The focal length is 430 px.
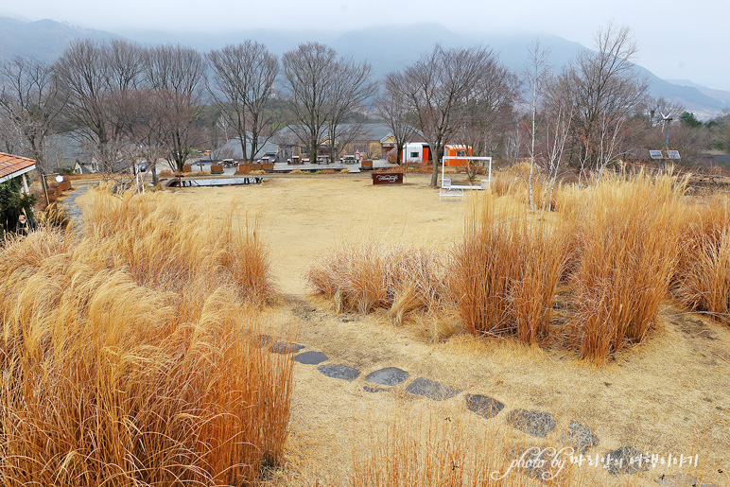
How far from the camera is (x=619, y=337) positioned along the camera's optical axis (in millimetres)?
2939

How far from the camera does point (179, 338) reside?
1.77m

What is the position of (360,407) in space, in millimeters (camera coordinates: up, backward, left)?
(-915, -2402, 24)

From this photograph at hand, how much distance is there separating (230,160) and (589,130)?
124 feet

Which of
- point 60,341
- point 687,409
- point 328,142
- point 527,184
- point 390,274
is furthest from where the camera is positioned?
point 328,142

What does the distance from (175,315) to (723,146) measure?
38672 millimetres

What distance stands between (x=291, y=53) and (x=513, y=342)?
31.5 m

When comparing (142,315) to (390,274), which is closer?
(142,315)

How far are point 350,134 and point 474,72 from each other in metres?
20.1

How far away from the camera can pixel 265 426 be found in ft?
6.18

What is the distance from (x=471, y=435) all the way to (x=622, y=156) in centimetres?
1677

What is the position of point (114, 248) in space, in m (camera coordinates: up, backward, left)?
(-0.04, -3.54, 2.06)

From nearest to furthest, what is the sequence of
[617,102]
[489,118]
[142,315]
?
[142,315] < [617,102] < [489,118]

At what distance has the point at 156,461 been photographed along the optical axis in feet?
4.88

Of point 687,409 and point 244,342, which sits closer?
point 244,342

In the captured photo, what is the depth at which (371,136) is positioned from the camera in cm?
4572

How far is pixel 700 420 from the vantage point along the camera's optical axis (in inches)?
88.5

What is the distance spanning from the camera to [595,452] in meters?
1.97

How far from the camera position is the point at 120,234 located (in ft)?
13.2

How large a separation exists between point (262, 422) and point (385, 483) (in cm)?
67

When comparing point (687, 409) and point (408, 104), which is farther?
point (408, 104)

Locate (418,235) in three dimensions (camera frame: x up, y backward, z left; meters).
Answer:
(0.14, -7.92, -0.98)

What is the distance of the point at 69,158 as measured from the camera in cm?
3672
